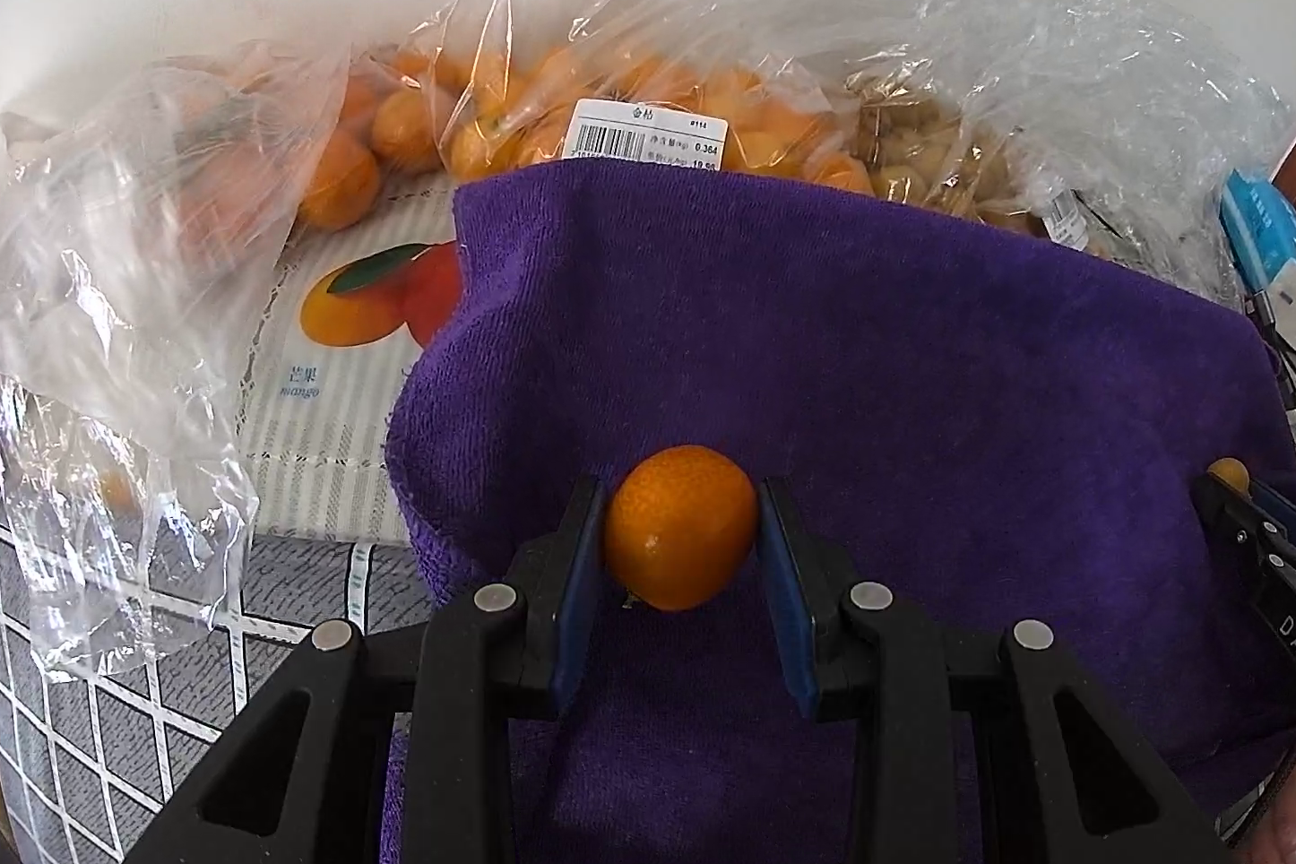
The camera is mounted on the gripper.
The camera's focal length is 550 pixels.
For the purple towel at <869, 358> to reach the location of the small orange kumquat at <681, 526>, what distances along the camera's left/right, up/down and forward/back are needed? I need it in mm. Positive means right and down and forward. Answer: (-60, 31, -67)
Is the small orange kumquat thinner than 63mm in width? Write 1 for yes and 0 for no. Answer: 1
